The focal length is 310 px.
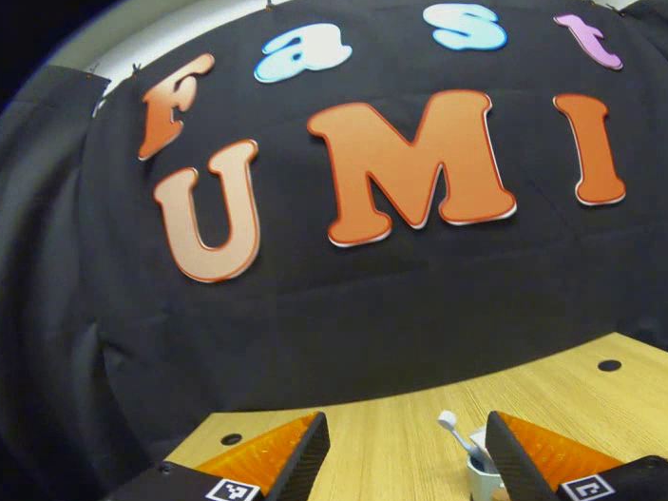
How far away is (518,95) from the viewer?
1.391ft

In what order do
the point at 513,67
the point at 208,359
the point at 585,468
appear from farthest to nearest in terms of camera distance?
1. the point at 208,359
2. the point at 513,67
3. the point at 585,468

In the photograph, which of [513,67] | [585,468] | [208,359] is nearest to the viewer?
[585,468]

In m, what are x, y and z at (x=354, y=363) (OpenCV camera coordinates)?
(0.035, 0.252, 0.561)

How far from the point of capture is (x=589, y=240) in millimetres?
443

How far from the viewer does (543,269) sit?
0.46 metres

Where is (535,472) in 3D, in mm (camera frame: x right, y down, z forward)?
(55, 73, 50)

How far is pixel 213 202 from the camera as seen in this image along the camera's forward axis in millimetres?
556

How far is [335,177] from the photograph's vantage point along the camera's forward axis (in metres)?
0.50

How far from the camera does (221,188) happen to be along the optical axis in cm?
54.7

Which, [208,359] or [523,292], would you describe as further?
[208,359]

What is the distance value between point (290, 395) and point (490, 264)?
20.75 inches

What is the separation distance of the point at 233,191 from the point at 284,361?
0.40 metres

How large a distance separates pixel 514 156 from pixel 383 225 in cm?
27.8

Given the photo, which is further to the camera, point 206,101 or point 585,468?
point 206,101

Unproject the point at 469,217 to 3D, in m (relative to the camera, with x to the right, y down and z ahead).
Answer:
(0.226, -0.069, 0.474)

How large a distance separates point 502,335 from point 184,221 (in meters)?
0.68

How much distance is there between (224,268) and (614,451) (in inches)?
28.89

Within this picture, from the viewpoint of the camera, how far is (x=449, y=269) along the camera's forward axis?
49.6 centimetres

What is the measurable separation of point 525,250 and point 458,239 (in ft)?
0.43

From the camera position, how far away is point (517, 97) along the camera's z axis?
0.42 meters

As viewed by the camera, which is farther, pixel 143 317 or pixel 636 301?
pixel 143 317

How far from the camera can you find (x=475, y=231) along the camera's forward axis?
477 millimetres
